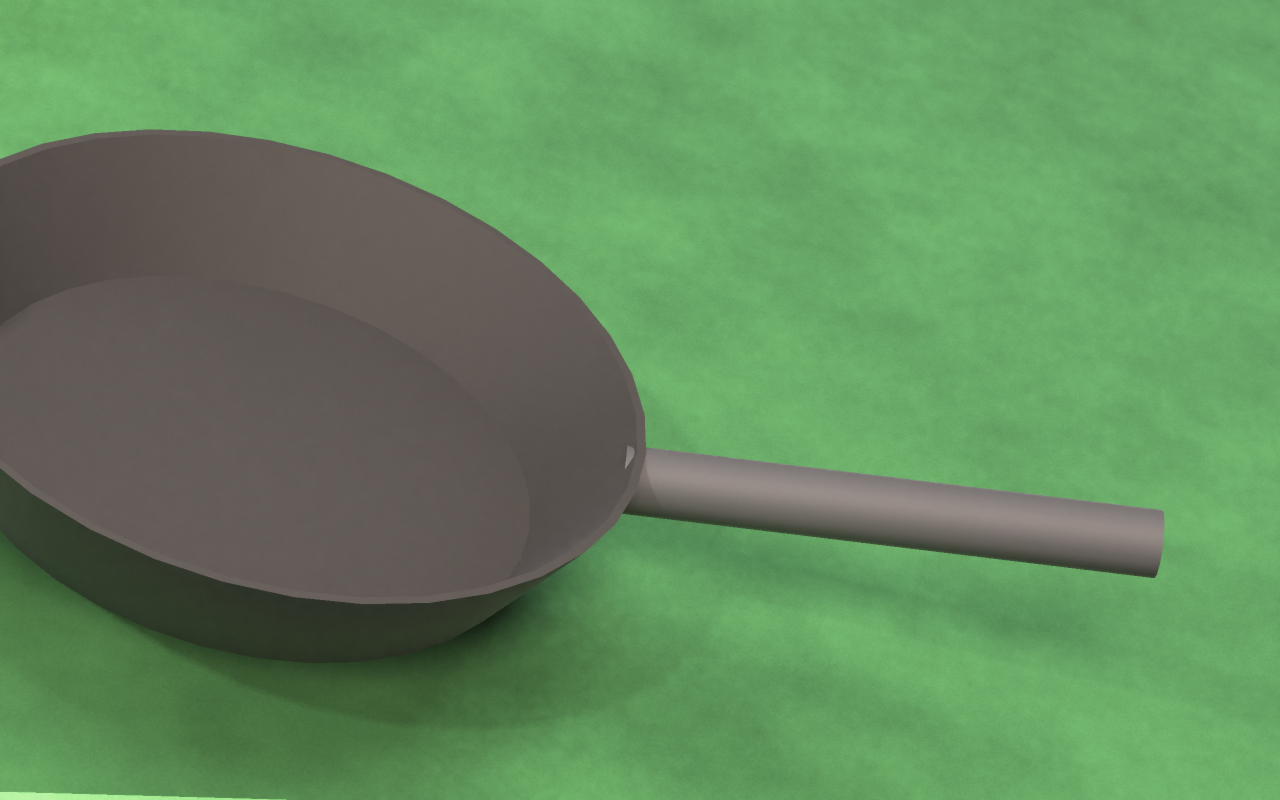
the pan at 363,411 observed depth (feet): 4.2
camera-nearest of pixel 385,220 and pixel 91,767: pixel 91,767
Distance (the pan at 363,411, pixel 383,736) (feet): 0.5
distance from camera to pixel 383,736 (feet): 3.8
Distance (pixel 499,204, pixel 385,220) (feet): 0.3
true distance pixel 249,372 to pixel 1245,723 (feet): 1.1
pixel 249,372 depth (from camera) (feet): 4.2
